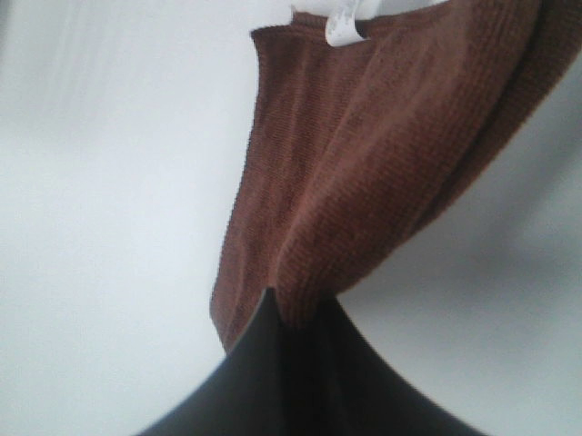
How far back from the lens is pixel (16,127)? 33.5 cm.
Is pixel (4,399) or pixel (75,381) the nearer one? Pixel (75,381).
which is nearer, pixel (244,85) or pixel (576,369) Pixel (576,369).
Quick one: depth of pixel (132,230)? 28.0 cm.
